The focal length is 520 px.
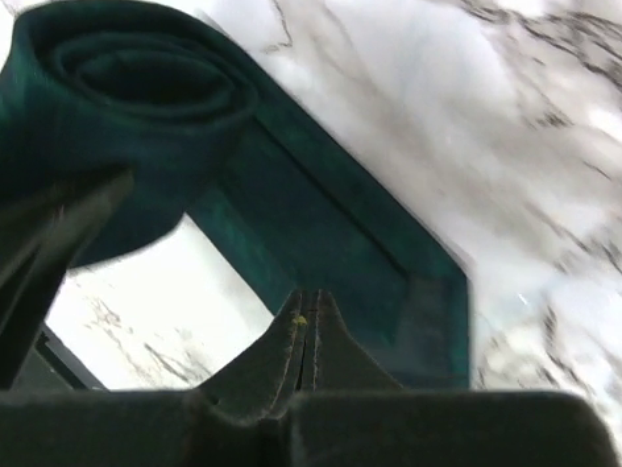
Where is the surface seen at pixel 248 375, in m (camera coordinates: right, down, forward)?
(-0.010, 0.024, 0.087)

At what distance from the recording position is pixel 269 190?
187 mm

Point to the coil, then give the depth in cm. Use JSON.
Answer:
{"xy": [132, 86], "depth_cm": 14.6}

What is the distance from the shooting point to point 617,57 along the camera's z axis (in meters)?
0.123

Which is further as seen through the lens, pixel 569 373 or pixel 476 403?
pixel 569 373

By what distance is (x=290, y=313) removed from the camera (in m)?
0.123

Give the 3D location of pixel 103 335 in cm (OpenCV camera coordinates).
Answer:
(-11.8, 5.8, 29.7)

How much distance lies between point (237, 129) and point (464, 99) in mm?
68

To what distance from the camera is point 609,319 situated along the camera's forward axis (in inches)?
5.89

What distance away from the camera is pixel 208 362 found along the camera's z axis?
25.7 centimetres

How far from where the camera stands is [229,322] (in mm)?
237

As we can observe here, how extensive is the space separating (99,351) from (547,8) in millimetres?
286

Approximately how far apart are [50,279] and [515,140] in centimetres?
13.3

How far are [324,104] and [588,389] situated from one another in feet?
0.412

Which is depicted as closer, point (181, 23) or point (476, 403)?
point (476, 403)

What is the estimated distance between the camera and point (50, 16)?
0.425 feet

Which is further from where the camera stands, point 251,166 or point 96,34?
point 251,166

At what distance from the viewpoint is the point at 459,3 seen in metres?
0.136
